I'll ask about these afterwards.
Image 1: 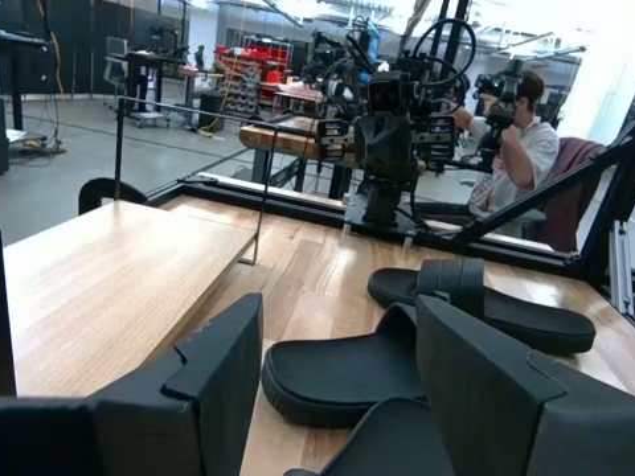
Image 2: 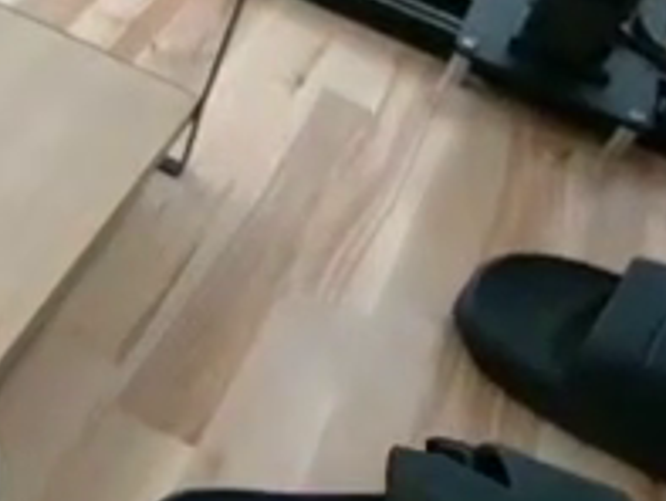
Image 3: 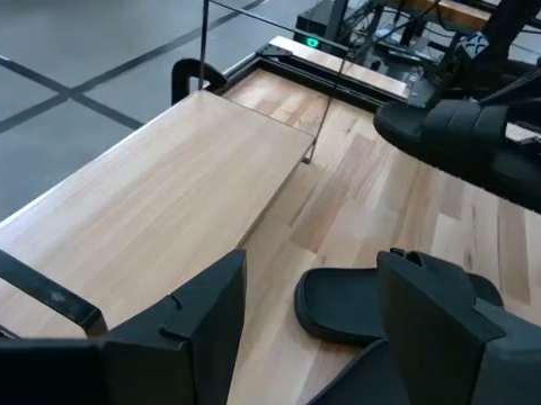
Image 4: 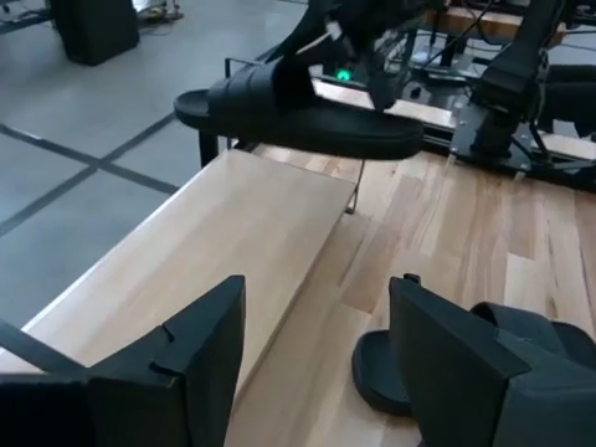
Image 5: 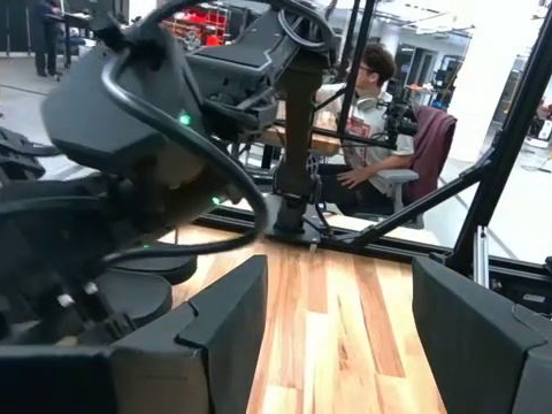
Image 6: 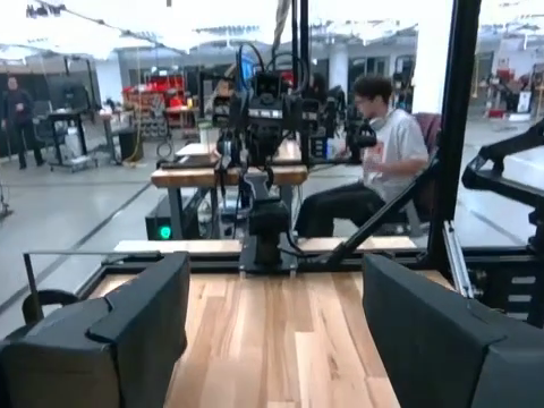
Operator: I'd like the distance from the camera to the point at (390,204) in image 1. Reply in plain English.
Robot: The camera is 0.756m from the point at (390,204) in image 1.
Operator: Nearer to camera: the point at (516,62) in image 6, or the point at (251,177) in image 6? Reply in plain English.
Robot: Going with the point at (251,177) in image 6.
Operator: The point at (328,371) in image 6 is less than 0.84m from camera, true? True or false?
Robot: true
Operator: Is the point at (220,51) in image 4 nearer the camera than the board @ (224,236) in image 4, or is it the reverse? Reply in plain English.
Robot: That's the board @ (224,236) in image 4.
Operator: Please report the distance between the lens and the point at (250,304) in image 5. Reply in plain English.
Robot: It's 0.085m away.
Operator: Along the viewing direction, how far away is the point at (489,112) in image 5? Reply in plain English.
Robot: The camera is 4.346m from the point at (489,112) in image 5.
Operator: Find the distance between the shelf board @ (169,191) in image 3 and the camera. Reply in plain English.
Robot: That's 0.428m.
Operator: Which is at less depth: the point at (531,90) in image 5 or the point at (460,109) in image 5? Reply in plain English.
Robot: I'd say the point at (531,90) in image 5.
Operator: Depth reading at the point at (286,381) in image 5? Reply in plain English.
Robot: 0.441m or so.
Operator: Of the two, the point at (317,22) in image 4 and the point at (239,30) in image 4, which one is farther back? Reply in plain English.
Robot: Looks like the point at (239,30) in image 4.
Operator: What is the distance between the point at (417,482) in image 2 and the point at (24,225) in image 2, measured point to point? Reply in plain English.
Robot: Close to 0.368m.
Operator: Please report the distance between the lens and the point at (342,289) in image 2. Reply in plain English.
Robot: I'd say 0.547m.
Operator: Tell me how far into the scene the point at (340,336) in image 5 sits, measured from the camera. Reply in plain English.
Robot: About 0.524m.
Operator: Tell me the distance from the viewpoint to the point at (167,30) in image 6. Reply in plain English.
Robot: It's roughly 4.901m from the lens.
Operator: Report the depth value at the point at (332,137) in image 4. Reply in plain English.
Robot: Estimated at 0.334m.
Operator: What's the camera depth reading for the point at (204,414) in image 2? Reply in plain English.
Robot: It's 0.458m away.
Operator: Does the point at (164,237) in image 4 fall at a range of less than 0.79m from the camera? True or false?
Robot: true
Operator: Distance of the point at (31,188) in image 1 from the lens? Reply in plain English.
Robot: Close to 3.172m.
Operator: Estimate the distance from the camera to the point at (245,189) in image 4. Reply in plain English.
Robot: 0.533m or so.
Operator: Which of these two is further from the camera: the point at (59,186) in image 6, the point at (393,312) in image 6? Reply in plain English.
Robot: The point at (59,186) in image 6 sits farther back.
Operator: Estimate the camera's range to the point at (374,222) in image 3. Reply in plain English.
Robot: The depth is 0.502m.
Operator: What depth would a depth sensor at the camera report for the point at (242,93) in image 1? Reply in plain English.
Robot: Somewhere near 4.540m.
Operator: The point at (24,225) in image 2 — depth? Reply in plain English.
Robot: Approximately 0.441m.
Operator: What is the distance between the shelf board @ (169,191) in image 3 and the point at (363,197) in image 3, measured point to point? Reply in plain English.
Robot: approx 0.275m
